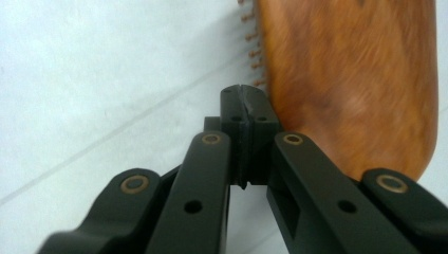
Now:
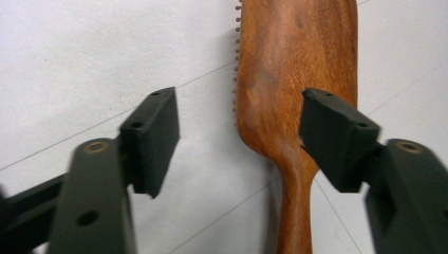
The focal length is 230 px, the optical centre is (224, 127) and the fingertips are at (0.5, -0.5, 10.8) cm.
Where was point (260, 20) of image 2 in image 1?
[294, 9]
